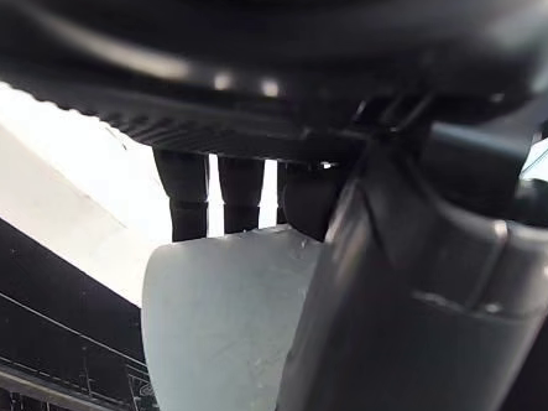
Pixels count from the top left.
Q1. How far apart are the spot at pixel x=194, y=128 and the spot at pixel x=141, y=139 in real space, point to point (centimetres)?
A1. They're about 2.0 cm apart.

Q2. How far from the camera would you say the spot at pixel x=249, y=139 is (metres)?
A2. Its depth is about 0.067 m.

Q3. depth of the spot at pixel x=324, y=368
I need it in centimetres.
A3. About 5.5 cm.

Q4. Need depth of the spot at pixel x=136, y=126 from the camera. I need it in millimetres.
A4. That's 69 mm.

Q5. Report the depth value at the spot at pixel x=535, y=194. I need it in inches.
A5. That's 2.0 in.

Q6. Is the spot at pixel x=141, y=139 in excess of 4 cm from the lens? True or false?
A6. True

